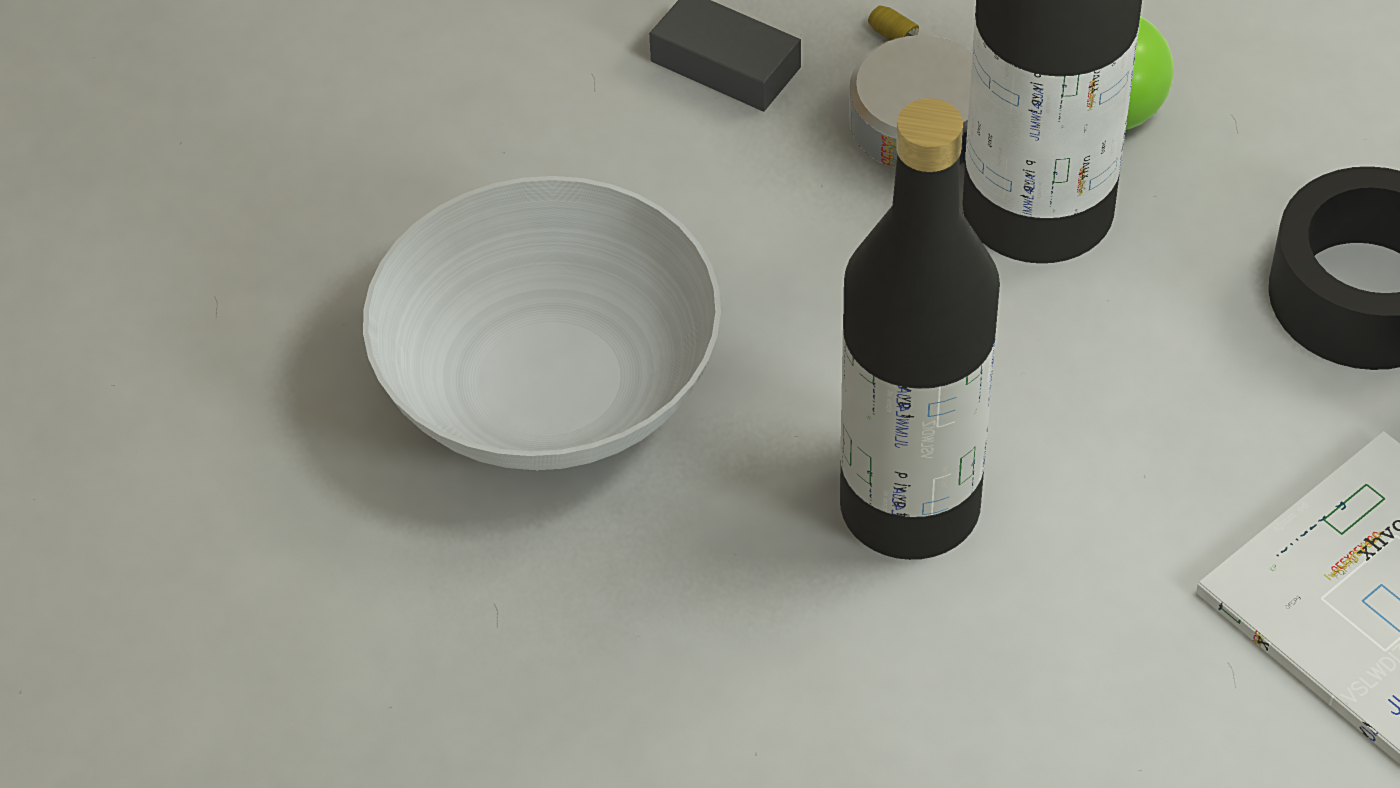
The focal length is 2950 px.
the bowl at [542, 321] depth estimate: 5.5 ft
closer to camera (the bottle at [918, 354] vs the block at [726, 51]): the bottle
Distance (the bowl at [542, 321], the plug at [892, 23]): 1.0 ft
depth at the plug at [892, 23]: 5.8 ft
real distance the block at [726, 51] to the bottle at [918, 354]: 1.3 ft
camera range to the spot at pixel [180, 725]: 5.0 ft
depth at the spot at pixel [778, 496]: 5.2 ft
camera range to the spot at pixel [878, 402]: 4.8 ft
